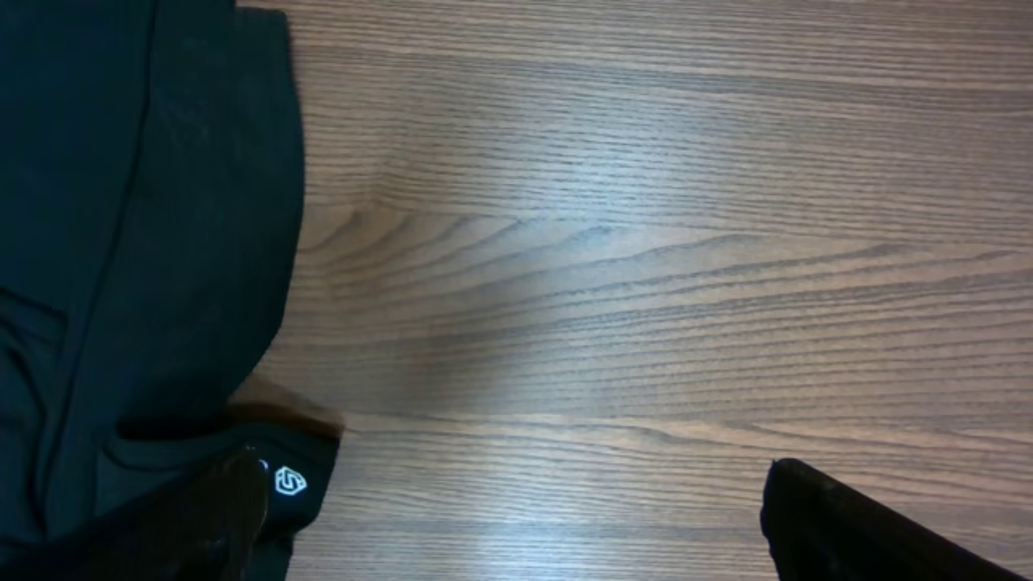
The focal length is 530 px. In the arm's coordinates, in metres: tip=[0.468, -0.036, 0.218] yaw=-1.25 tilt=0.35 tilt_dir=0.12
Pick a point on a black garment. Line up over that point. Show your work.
Black garment: at (152, 160)
Going straight down, the gripper lands at: (490, 306)
Error right in the picture ≈ -0.186 m
Error up in the picture ≈ 0.082 m
Picture right, in the arm's axes = (cos(yaw), sin(yaw)) = (cos(-1.25), sin(-1.25)) = (0.315, -0.949)
Picture up, in the arm's axes = (-sin(yaw), cos(yaw)) = (0.949, 0.315)
Move = error right * picture right + error up * picture up = -0.186 * (0.315, -0.949) + 0.082 * (0.949, 0.315) = (0.019, 0.202) m
New position = tip + move = (0.468, -0.036) + (0.019, 0.202) = (0.487, 0.166) m
Length of the move = sqrt(0.019^2 + 0.202^2) = 0.203 m
Lined up before moving (within 0.02 m)? 0.203 >= 0.02, so no
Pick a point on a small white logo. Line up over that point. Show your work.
Small white logo: at (292, 483)
Going straight down, the gripper lands at: (490, 306)
Error right in the picture ≈ -0.117 m
Error up in the picture ≈ -0.105 m
Picture right, in the arm's axes = (cos(yaw), sin(yaw)) = (cos(-1.25), sin(-1.25)) = (0.315, -0.949)
Picture up, in the arm's axes = (-sin(yaw), cos(yaw)) = (0.949, 0.315)
Move = error right * picture right + error up * picture up = -0.117 * (0.315, -0.949) + (-0.105) * (0.949, 0.315) = (-0.137, 0.078) m
New position = tip + move = (0.468, -0.036) + (-0.137, 0.078) = (0.331, 0.042) m
Length of the move = sqrt((-0.137)^2 + 0.078^2) = 0.158 m
Lined up before moving (within 0.02 m)? 0.158 >= 0.02, so no
